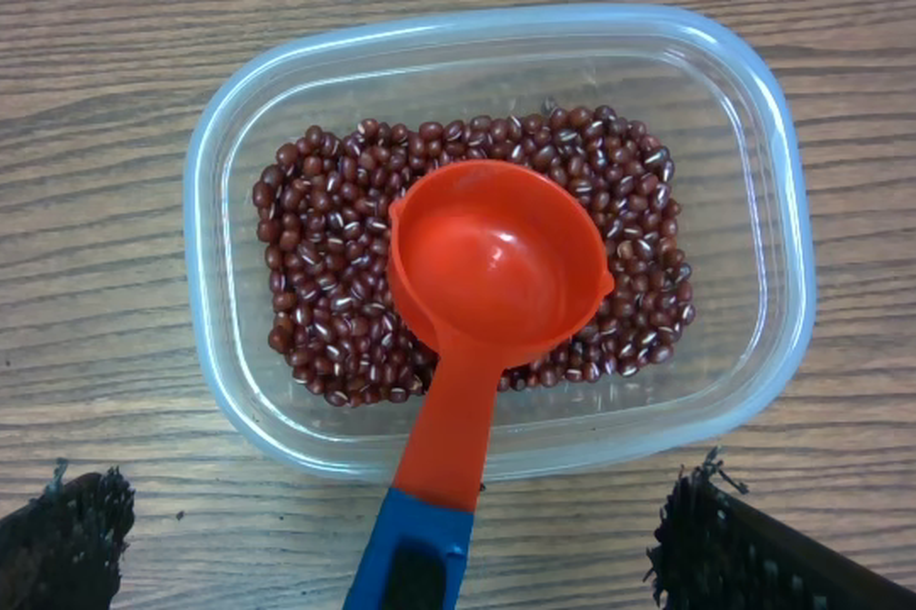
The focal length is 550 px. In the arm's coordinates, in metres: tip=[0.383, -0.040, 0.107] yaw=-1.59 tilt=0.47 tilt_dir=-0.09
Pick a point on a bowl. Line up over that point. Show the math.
Bowl: pixel (648, 60)
Going straight down, the gripper lands at: (395, 456)
Offset right in the picture: about 0.069 m
Offset up in the picture: about 0.104 m
Picture right, in the arm's axes = (cos(yaw), sin(yaw)) = (cos(-1.59), sin(-1.59)) = (-0.019, -1.000)
Picture up, in the arm's axes = (-sin(yaw), cos(yaw)) = (1.000, -0.019)
Move = offset right * picture right + offset up * picture up = 0.069 * (-0.019, -1.000) + 0.104 * (1.000, -0.019) = (0.103, -0.071) m
New position = tip + move = (0.383, -0.040) + (0.103, -0.071) = (0.486, -0.111) m
Distance to move = sqrt(0.103^2 + (-0.071)^2) = 0.125 m
Lined up before the move (within 0.02 m)? 0.125 >= 0.02, so no
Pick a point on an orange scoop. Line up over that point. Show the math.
Orange scoop: pixel (501, 280)
Going straight down, the gripper lands at: (395, 456)
Offset right in the picture: about 0.034 m
Offset up in the picture: about 0.046 m
Picture right, in the arm's axes = (cos(yaw), sin(yaw)) = (cos(-1.59), sin(-1.59)) = (-0.019, -1.000)
Picture up, in the arm's axes = (-sin(yaw), cos(yaw)) = (1.000, -0.019)
Move = offset right * picture right + offset up * picture up = 0.034 * (-0.019, -1.000) + 0.046 * (1.000, -0.019) = (0.045, -0.035) m
New position = tip + move = (0.383, -0.040) + (0.045, -0.035) = (0.428, -0.075) m
Distance to move = sqrt(0.045^2 + (-0.035)^2) = 0.057 m
Lined up before the move (within 0.02 m)? 0.057 >= 0.02, so no
